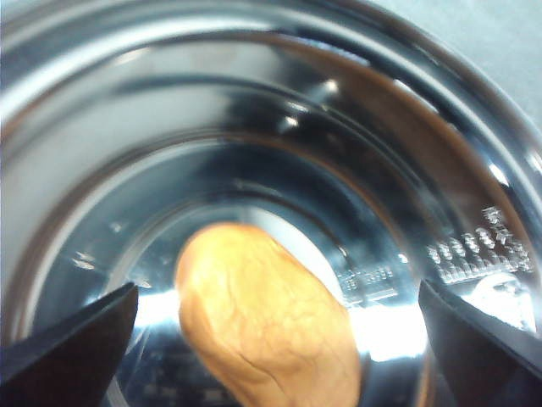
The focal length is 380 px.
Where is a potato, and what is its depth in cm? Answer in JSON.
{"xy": [266, 326], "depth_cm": 12.7}
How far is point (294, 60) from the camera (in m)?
0.162
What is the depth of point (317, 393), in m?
0.130
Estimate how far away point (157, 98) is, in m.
0.167
